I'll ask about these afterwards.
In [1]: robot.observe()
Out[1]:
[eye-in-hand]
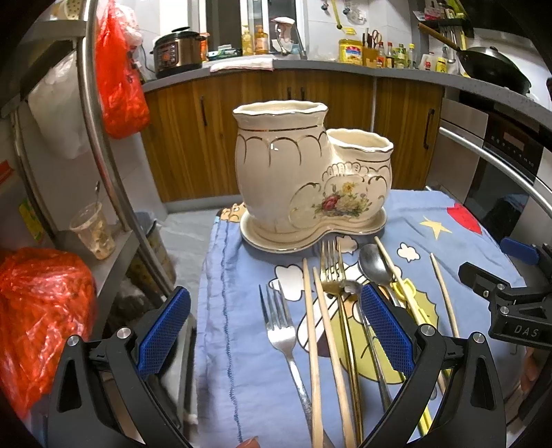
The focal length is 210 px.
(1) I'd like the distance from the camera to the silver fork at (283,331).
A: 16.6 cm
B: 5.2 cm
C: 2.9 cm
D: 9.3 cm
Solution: A
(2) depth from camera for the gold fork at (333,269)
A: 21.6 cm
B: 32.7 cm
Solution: A
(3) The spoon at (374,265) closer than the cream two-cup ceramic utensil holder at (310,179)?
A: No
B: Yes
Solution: A
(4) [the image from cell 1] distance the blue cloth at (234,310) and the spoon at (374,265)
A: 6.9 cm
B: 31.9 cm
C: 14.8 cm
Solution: C
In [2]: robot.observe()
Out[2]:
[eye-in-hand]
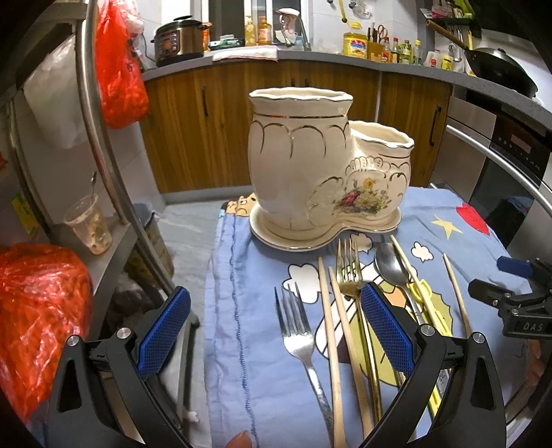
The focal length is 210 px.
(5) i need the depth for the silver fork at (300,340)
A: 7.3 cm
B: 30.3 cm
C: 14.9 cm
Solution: C
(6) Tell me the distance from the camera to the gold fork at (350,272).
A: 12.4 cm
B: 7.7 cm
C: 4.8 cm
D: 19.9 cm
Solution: D
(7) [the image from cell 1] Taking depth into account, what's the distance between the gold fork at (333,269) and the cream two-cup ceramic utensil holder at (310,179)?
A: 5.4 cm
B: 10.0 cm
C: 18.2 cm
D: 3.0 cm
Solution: B
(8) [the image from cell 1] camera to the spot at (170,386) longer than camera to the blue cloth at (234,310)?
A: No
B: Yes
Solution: B
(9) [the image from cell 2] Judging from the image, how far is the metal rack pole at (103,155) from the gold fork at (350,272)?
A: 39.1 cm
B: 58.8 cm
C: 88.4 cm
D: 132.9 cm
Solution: A
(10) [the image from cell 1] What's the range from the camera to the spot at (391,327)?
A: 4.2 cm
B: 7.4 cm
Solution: B
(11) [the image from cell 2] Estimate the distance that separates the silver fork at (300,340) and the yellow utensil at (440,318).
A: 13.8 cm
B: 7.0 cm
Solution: A
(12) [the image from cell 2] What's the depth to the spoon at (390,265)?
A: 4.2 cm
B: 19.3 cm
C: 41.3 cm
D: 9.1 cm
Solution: B
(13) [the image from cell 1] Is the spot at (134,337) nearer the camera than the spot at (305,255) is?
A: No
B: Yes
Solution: B
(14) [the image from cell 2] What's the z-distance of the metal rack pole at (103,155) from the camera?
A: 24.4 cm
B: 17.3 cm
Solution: A
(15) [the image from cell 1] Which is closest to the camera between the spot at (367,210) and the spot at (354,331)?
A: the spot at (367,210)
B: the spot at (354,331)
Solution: B
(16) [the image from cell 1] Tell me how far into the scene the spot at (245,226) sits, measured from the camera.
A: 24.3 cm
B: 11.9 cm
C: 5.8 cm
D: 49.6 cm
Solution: A
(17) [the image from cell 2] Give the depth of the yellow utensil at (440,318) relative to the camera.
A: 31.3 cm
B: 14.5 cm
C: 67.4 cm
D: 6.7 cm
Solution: B
